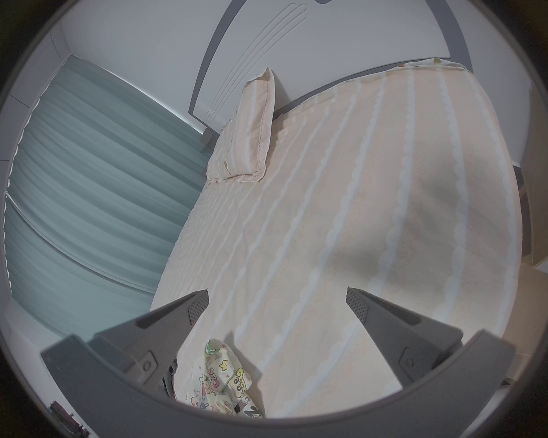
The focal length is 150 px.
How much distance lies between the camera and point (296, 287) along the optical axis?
0.204m

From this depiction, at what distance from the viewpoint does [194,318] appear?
72 millimetres

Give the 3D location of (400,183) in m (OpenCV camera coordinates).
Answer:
(0.170, -0.048, 0.157)

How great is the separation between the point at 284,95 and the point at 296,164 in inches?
15.83

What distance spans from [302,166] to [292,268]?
0.221m

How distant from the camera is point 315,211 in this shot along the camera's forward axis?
0.241 m

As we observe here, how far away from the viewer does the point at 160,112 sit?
100.5 centimetres

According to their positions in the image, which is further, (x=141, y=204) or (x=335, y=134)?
(x=141, y=204)

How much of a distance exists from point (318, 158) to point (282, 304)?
0.287m

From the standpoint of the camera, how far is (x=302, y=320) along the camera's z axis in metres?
0.173

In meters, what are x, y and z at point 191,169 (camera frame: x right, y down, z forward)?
(-0.840, -0.509, 1.354)

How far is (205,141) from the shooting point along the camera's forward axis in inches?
50.30

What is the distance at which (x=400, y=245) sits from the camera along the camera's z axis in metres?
0.132

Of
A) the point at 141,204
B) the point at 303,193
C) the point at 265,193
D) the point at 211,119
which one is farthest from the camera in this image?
the point at 141,204

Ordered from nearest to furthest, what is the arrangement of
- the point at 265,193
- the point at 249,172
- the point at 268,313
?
the point at 268,313 → the point at 265,193 → the point at 249,172

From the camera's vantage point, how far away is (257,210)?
371mm

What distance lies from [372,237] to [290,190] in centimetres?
19.3

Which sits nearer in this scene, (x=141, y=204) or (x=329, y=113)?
(x=329, y=113)

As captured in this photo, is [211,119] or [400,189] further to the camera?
[211,119]

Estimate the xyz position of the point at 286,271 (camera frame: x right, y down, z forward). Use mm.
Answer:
(21, 84, 229)

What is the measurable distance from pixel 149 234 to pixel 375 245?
1685 millimetres

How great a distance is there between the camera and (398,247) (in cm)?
13.3

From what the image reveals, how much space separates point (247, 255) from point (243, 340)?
0.564ft
